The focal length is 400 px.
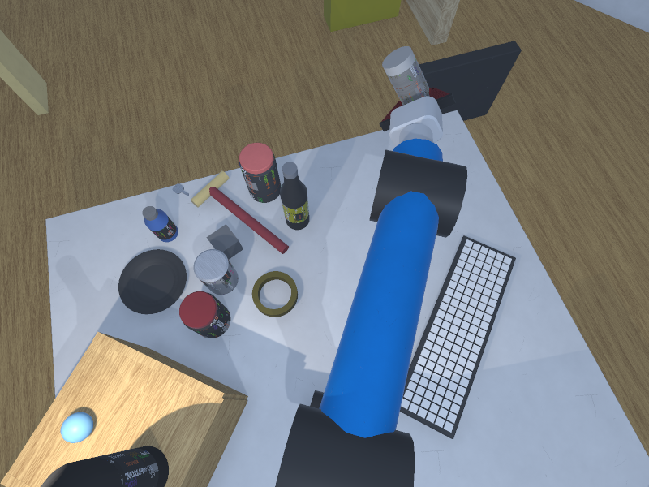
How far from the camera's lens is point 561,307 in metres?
0.910

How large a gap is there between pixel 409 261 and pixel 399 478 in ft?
0.713

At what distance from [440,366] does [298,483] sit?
59.0 centimetres

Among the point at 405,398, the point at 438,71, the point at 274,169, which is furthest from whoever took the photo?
the point at 438,71

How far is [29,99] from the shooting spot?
2.160m

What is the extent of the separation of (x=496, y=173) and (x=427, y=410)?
163.3 centimetres

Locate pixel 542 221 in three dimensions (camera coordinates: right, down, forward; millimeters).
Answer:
(1095, -108, 1998)

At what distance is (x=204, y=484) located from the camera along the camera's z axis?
0.746 metres

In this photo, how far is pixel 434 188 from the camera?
508 mm

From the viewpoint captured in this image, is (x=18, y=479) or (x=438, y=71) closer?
(x=18, y=479)

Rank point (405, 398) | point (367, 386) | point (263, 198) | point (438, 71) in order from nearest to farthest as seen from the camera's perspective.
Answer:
point (367, 386) < point (405, 398) < point (263, 198) < point (438, 71)

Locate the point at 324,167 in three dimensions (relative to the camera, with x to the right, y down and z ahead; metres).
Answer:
(0.001, -0.201, 1.055)

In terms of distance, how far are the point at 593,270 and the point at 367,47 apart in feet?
5.818

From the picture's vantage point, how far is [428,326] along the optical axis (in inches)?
34.69

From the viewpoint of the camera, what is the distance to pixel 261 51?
2445mm

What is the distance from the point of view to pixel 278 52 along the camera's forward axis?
8.012 feet

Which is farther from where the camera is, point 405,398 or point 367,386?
point 405,398

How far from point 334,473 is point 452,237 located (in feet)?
2.448

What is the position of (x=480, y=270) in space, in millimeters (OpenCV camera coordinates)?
(365, 64, 930)

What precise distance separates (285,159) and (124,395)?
26.37 inches

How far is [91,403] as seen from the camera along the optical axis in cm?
64.0

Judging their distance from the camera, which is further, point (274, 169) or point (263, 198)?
point (263, 198)

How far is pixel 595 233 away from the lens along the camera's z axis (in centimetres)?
197.3
